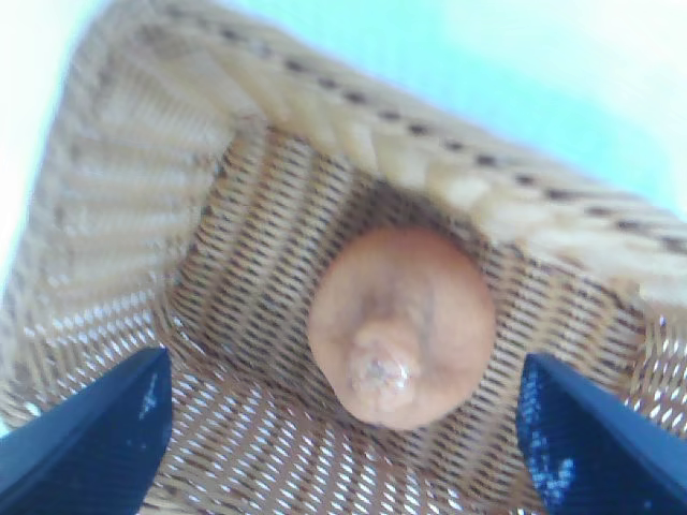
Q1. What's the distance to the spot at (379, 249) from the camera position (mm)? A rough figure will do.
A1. 234

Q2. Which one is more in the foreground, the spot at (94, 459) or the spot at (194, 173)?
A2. spot at (94, 459)

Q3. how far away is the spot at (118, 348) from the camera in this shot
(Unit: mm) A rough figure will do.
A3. 275

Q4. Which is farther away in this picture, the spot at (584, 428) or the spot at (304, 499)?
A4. spot at (304, 499)

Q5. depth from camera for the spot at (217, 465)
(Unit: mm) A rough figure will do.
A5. 250

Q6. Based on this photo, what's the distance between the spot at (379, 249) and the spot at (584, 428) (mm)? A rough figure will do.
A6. 145

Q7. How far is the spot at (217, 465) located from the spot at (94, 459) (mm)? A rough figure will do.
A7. 177

